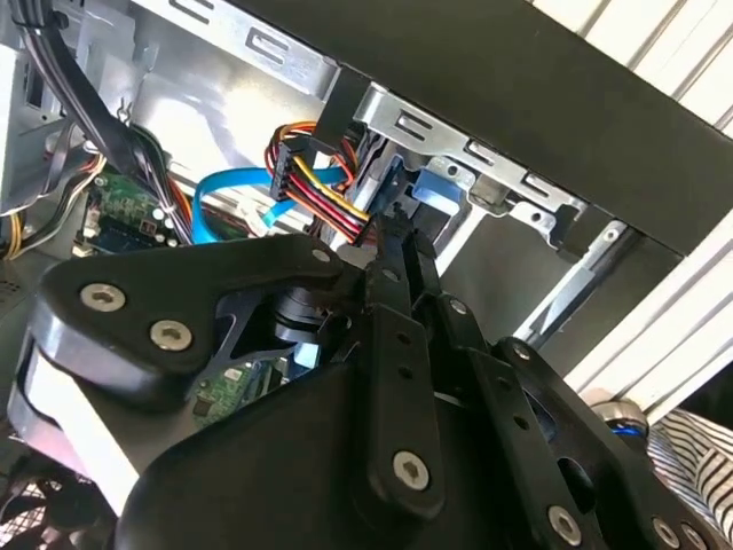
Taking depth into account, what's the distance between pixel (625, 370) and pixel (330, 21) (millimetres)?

~412 mm

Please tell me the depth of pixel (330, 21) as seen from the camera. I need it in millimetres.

I'd say 119 mm.

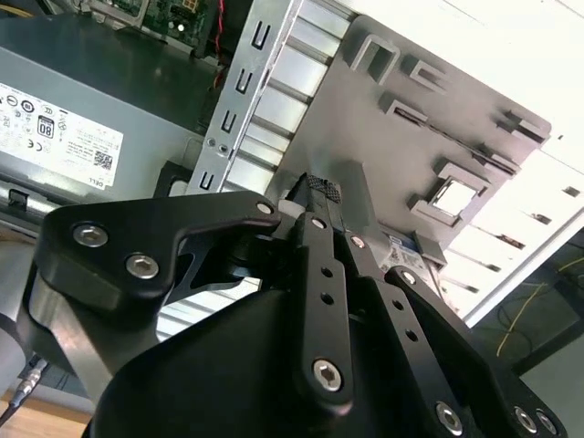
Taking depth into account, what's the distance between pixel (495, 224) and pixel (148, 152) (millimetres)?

~378 mm

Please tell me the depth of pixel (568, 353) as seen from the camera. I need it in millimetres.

I'd say 1622 mm.

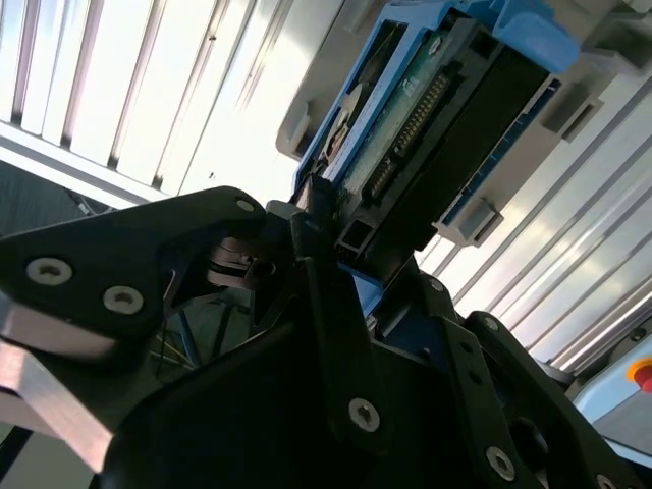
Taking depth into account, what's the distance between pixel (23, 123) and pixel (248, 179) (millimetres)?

~189 mm

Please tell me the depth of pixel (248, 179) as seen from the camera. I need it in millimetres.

I'd say 360 mm.

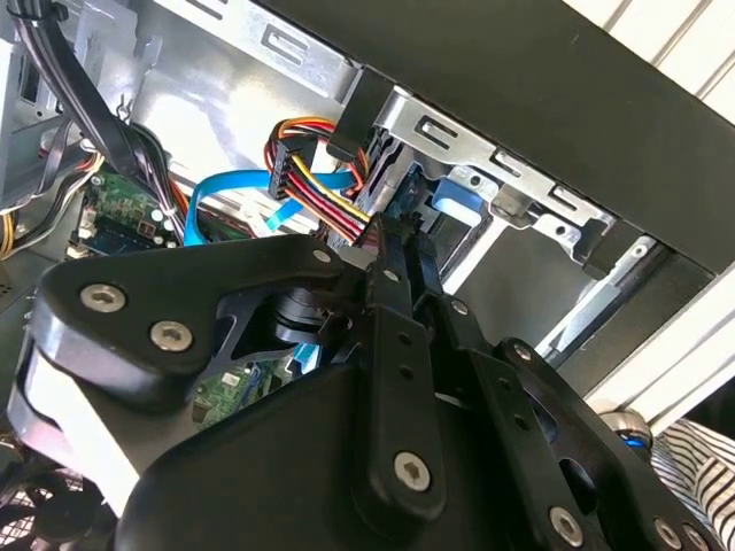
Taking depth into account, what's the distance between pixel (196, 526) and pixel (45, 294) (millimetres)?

~44 mm

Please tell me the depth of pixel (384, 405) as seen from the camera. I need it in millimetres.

I'd say 75 mm.

